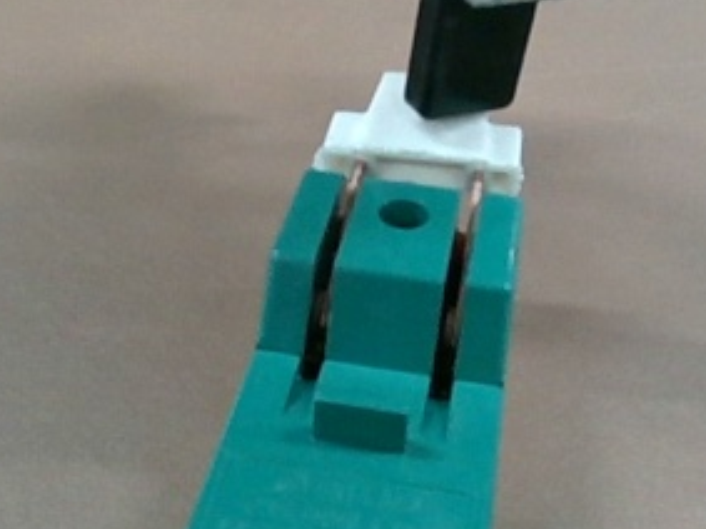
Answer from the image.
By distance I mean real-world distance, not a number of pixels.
[request] I want to know how far the point at (170, 18) is from the point at (348, 143). Reply in plain English.
[reply] Looks like 6.9 in.
[request] Would you say the point at (348, 143) is behind the point at (552, 210), depth-wise, from the camera's view?
[reply] no
[request] What depth would a depth sensor at the camera report for the point at (170, 18)? Reply in plain English.
[reply] Its depth is about 13.2 in.
[request] So how far away from us is the point at (407, 350) in this picture? Reply in plain English.
[reply] Somewhere near 6.3 in.
